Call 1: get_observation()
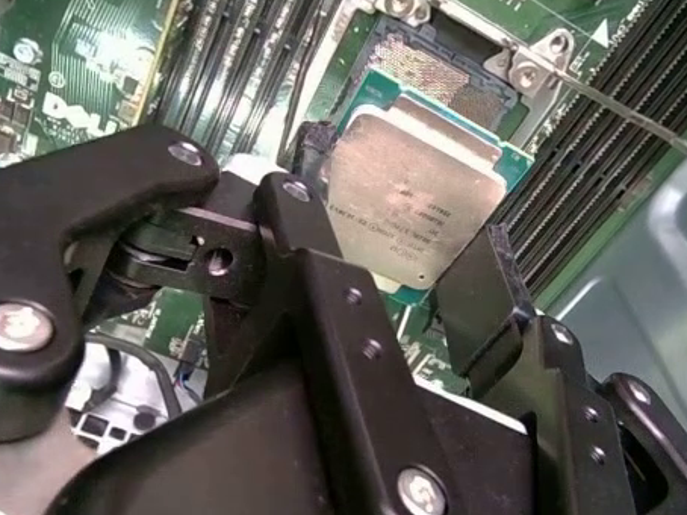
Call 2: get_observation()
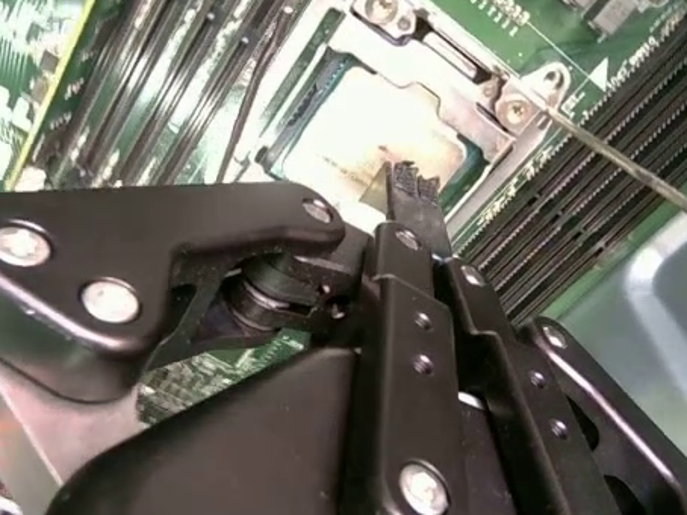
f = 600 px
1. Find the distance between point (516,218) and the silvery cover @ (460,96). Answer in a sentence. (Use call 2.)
In the real scene, point (516,218) and the silvery cover @ (460,96) are separated by 4.6 centimetres, point to point.
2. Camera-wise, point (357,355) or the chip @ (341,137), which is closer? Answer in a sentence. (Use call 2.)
In the comparison between point (357,355) and the chip @ (341,137), the closer to the camera is point (357,355).
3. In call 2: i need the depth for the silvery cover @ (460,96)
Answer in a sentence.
By my estimate, the silvery cover @ (460,96) is 16.4 centimetres from the camera.
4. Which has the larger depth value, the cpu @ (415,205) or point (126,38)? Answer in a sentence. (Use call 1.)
Measured from the camera, the farther of the cpu @ (415,205) and point (126,38) is point (126,38).
